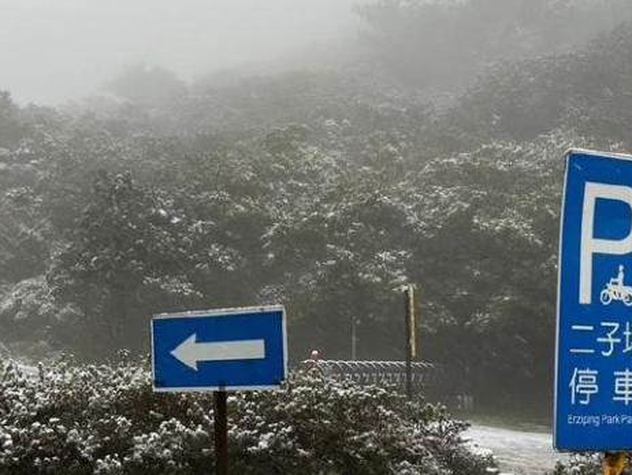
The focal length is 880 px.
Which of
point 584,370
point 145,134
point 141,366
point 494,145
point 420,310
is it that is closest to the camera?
point 584,370

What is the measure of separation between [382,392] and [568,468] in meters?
1.76

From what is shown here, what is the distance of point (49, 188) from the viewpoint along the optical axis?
37389 mm

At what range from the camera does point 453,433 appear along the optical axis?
835 cm

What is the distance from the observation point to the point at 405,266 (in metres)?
27.6

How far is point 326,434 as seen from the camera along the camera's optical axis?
24.3ft

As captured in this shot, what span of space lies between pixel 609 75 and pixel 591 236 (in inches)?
1426

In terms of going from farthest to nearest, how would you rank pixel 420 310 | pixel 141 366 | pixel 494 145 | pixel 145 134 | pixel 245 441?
pixel 145 134, pixel 494 145, pixel 420 310, pixel 141 366, pixel 245 441

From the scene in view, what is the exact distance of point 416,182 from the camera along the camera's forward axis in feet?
101

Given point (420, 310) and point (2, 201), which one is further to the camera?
point (2, 201)

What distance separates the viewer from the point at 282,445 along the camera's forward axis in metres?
7.22

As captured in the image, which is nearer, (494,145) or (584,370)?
(584,370)

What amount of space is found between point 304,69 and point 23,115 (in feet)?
58.3

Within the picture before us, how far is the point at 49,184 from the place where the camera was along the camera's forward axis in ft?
123

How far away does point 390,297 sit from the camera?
2703 centimetres

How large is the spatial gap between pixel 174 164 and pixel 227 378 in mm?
31992

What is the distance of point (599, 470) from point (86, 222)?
78.2 ft

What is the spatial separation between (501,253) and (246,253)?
317 inches

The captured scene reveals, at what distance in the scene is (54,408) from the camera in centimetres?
809

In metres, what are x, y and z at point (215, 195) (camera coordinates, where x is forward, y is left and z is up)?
(30.26, 3.47, 1.45)

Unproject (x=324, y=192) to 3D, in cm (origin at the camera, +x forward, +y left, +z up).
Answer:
(3041, -24, 149)

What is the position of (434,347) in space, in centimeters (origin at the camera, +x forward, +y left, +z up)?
(2719, -352, -334)

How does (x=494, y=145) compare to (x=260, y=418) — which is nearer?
(x=260, y=418)
